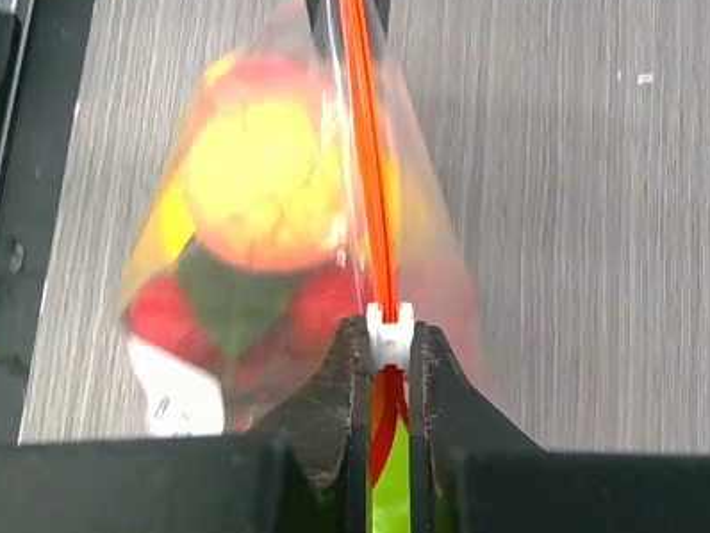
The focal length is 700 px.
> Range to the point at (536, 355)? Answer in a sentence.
The estimated depth of the point at (536, 355) from the camera is 39.5 centimeters.
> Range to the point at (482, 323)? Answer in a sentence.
The estimated depth of the point at (482, 323) from the camera is 39.5 centimeters.
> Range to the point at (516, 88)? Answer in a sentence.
The estimated depth of the point at (516, 88) from the camera is 41.7 centimeters.
